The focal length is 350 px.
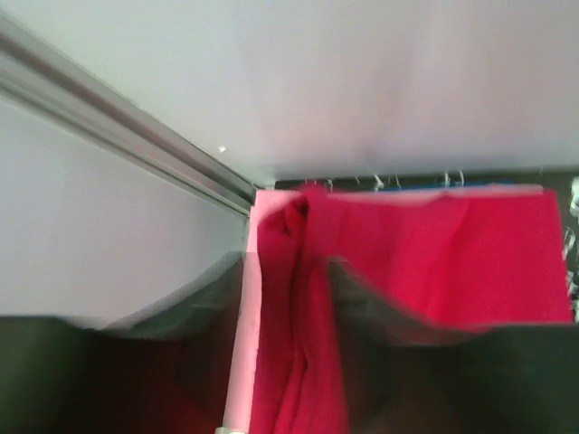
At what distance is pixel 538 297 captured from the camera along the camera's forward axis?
226 millimetres

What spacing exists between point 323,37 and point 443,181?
193 mm

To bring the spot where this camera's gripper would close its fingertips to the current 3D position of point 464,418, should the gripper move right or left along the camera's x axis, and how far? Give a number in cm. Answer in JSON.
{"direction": "right", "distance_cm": 2.5}

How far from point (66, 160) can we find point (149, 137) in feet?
0.200

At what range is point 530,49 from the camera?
6.55 inches

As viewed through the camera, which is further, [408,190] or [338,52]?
[408,190]

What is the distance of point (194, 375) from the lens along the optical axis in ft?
0.267

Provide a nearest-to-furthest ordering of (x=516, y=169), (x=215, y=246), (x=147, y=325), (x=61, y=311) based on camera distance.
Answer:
(x=147, y=325), (x=61, y=311), (x=516, y=169), (x=215, y=246)

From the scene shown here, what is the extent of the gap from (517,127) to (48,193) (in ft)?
1.009

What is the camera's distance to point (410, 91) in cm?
20.8

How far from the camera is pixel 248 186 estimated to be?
0.390m

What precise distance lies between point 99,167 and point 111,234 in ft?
0.162

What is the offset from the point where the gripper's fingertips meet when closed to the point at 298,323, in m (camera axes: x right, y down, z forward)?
(0.007, 0.045, 0.072)

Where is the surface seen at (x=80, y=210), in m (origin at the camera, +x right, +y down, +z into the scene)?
(-0.143, -0.007, 0.238)

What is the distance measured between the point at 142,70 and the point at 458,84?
18.5 cm

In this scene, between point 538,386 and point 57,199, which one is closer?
point 538,386

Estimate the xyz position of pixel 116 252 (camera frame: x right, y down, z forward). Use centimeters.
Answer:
(-13.1, 2.4, 26.4)

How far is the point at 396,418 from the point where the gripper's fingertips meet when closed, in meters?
0.086

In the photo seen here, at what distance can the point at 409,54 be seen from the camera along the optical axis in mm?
178

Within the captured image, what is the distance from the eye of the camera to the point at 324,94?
0.219 m

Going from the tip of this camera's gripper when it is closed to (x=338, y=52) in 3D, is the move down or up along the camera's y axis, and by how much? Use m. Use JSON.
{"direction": "up", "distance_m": 0.106}

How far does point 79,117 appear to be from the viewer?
0.225 m

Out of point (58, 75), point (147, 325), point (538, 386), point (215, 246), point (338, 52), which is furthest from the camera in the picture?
point (215, 246)

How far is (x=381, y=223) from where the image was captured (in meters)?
0.250

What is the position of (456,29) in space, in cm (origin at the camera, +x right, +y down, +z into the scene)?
(7.6, -8.7, 15.9)
